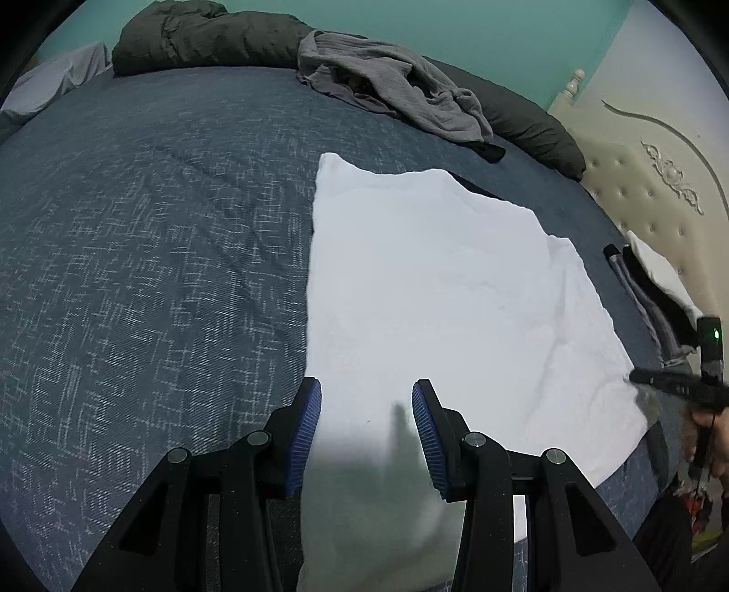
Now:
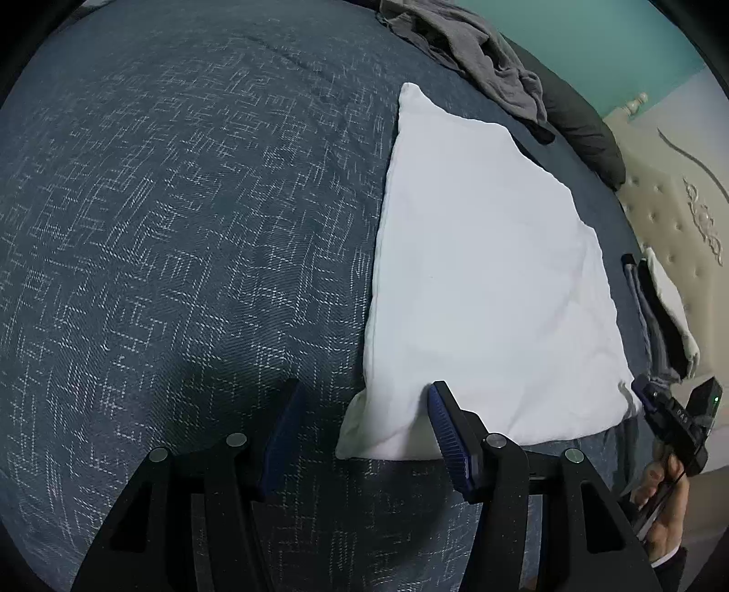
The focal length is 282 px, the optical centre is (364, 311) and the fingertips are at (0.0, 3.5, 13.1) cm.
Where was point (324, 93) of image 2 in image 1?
[226, 205]
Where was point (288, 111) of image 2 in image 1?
[188, 246]
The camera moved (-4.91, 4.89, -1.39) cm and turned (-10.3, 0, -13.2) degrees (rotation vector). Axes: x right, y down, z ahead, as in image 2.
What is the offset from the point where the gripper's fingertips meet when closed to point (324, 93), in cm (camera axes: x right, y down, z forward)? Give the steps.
Same point in image 1: (226, 205)
Lens distortion: too large to triangulate
Depth by eye ≈ 19.5 cm
Right of the camera ≈ -3.6 cm
Down from the camera ≈ -19.7 cm
Offset = (right, down, depth) - fingertips = (-3.6, -19.7, 19.5) - (0.0, 3.5, 13.1) = (-3.6, -23.2, 6.4) cm
Would the fingertips close on that exact spot? no
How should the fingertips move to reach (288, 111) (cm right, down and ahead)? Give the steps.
Same point in image 1: (188, 246)
Lens distortion: too large to triangulate
Depth by eye ≈ 17.0 cm
Right of the camera ≈ -5.8 cm
Down from the camera ≈ -15.4 cm
Offset = (right, down, depth) - fingertips = (-5.8, -15.4, 17.0) - (0.0, 3.5, 13.1) = (-5.8, -18.9, 3.9) cm
Would the fingertips close on that exact spot? no
